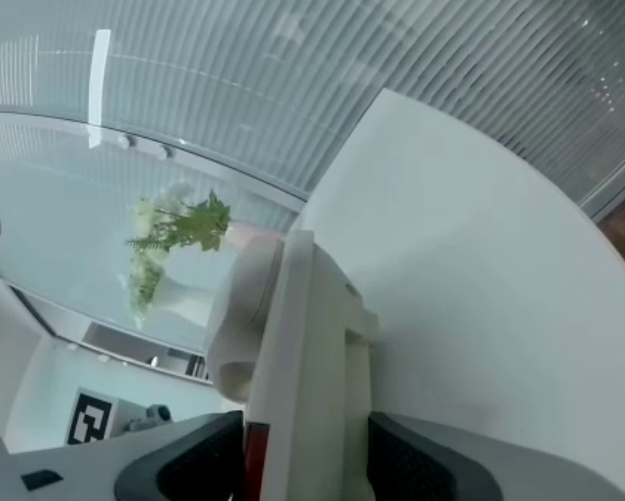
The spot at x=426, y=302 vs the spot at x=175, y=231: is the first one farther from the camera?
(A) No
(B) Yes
(A)
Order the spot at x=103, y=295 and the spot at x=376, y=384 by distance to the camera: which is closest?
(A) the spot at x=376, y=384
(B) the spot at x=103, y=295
(A)
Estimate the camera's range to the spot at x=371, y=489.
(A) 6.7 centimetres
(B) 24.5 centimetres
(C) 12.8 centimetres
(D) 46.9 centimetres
(A)
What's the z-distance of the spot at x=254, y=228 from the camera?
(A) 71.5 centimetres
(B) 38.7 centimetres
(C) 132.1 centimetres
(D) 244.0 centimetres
(B)
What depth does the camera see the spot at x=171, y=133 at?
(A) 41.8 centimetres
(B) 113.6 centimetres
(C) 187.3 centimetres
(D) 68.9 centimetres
(A)
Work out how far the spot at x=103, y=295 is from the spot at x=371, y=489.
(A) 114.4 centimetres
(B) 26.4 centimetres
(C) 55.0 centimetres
(A)
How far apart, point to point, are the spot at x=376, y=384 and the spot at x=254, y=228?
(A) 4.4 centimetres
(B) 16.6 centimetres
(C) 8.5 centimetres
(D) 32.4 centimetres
(D)
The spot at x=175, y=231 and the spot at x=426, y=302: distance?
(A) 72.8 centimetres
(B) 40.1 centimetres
(B)
